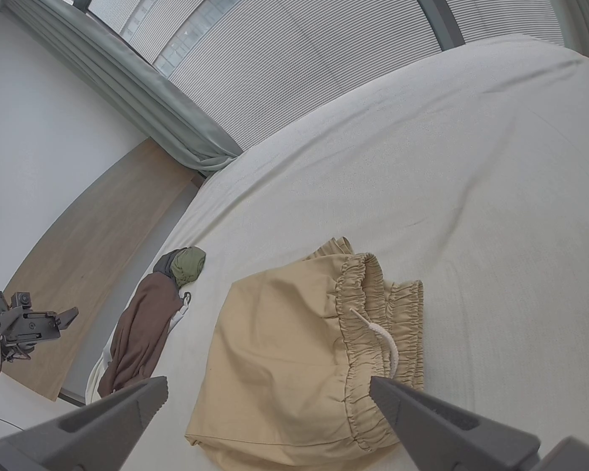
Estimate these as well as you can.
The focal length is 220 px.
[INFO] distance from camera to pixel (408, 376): 0.145 metres
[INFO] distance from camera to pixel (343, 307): 0.182 metres
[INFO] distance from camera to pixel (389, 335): 0.155 metres
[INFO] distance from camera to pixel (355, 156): 0.447 metres
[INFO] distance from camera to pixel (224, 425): 0.150 metres
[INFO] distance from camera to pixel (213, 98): 1.133 metres
